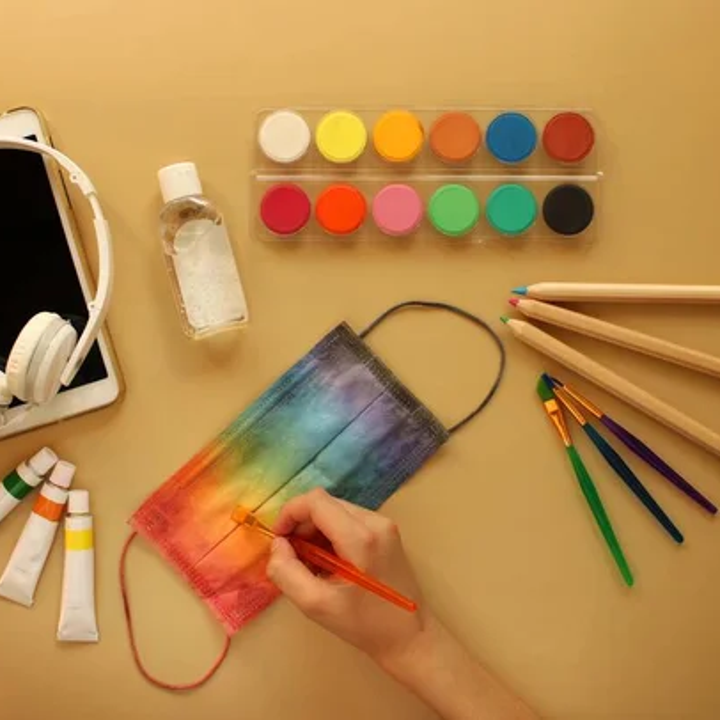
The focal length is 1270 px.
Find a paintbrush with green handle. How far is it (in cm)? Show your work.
Position in the image: (584, 481)
Endpoints: (540, 380), (632, 586)
Span in pixels = √((632 - 540)² + (586 - 380)²) = 226 px
Real span ≈ 13.9 cm
Depth = focal length × real span / span in pixels = 1270 × 13.9 / 226 = 78.1 cm
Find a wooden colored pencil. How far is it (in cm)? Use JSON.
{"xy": [662, 293], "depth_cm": 77.3}
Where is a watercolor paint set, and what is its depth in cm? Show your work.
Position in the image: (426, 172)
Endpoints: (252, 172), (600, 172)
Span in pixels = 600 - 252 = 348 px
Real span ≈ 21.3 cm
Depth = focal length × real span / span in pixels = 1270 × 21.3 / 348 = 77.7 cm
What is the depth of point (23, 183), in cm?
76.9
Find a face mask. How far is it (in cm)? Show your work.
Position in the image: (286, 461)
Endpoints: (126, 614), (467, 313)
Span in pixels = √((467 - 126)² + (614 - 313)²) = 455 px
Real span ≈ 28.2 cm
Depth = focal length × real span / span in pixels = 1270 × 28.2 / 455 = 78.7 cm
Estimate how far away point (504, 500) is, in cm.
78.7
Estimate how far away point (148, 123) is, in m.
0.78
